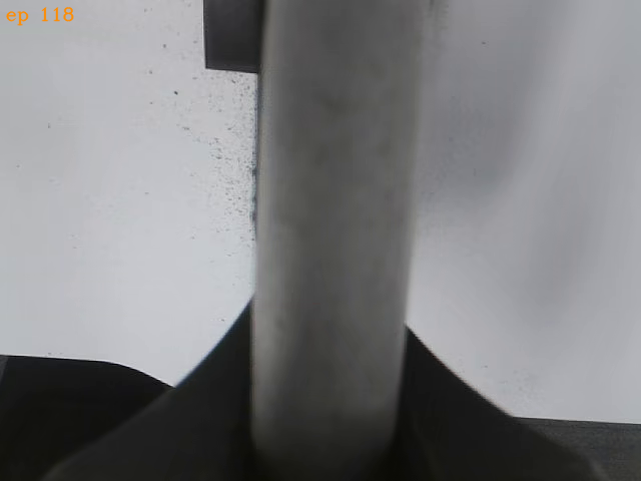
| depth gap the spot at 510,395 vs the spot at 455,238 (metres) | 0.056 |
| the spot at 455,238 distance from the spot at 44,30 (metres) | 0.187 |
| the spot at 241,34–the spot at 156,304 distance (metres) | 0.140 |
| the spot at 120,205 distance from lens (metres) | 0.218 |
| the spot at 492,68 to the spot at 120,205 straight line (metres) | 0.165 |
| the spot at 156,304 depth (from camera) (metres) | 0.247 |
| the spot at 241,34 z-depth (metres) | 0.177 |
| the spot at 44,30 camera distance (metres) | 0.180 |
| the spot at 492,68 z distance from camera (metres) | 0.189 |
